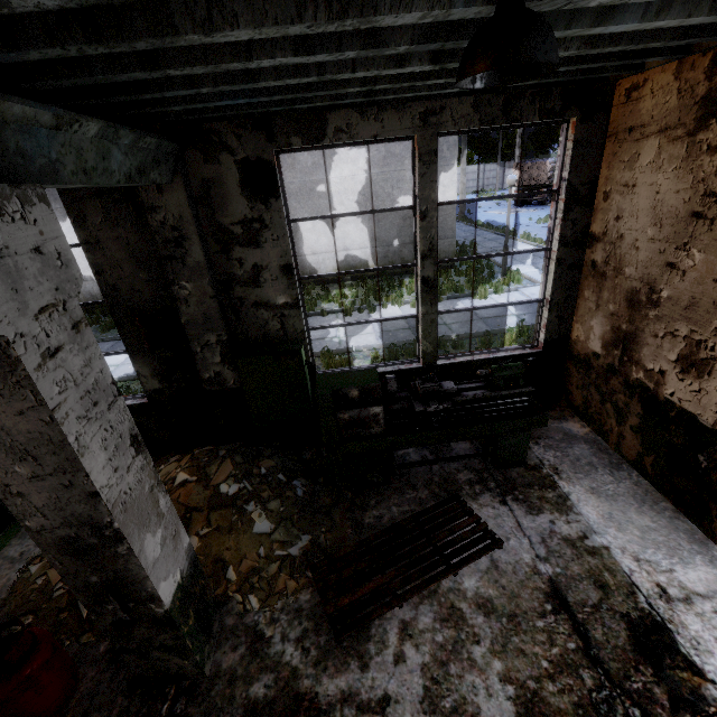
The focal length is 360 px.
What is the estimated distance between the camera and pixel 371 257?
48.4ft

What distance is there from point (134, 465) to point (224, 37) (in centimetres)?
265

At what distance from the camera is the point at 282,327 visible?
524cm

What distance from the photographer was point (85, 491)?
2133 mm

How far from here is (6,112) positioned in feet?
5.97

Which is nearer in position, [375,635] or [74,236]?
[375,635]

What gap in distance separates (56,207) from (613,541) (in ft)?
59.3

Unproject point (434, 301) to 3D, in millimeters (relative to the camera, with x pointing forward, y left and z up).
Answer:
(5266, -1111, 831)

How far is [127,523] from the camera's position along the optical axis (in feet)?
7.74

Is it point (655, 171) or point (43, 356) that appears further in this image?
point (655, 171)

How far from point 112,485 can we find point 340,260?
13.4 metres

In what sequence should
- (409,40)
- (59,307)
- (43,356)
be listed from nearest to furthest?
(43,356)
(59,307)
(409,40)

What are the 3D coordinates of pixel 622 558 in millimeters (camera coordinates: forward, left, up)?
(3734, -2748, -2083)

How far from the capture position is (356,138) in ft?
14.0

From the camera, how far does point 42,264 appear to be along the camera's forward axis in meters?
1.94

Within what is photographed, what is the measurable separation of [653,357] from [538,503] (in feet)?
7.23

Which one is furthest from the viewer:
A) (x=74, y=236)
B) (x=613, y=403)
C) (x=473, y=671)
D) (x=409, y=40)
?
(x=74, y=236)

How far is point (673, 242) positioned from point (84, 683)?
7.15 metres

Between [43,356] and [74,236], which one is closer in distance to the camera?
[43,356]

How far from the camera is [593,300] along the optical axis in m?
5.11

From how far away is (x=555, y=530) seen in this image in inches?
161

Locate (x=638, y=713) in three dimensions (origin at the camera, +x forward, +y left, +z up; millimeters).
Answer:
(2705, -2109, -2675)

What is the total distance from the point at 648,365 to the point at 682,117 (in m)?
2.61
